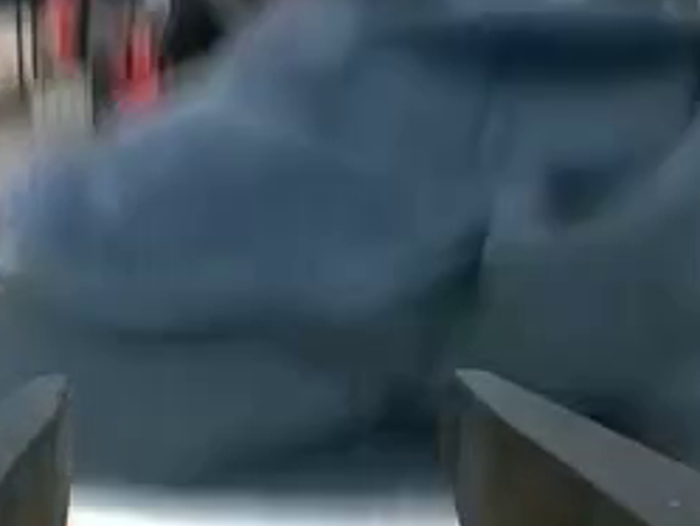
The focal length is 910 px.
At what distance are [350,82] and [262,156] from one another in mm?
29

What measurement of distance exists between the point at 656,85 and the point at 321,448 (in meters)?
0.11

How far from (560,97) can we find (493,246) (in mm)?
46

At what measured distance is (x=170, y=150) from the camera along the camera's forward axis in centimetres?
23.6

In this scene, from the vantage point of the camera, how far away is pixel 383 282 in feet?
0.69

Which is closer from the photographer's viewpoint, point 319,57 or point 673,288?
point 673,288

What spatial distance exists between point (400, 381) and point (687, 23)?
0.10m

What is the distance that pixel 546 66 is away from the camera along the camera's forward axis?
225mm

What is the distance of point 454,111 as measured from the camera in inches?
8.91

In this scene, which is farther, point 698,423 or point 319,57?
point 319,57

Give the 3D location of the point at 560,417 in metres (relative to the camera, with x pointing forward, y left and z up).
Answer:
(0.096, -0.020, -0.015)

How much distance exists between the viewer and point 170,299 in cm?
22.0

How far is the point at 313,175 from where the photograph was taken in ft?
0.74

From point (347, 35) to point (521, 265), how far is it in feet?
0.26

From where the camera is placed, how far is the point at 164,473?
0.719ft

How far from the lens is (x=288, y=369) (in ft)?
0.71

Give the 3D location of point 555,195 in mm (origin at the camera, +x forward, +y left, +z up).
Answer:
(208, -43, 15)

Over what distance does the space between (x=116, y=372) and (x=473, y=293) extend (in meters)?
0.09

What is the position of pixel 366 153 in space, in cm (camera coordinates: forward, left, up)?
(22.6, -0.3, 2.7)

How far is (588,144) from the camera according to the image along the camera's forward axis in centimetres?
21.4
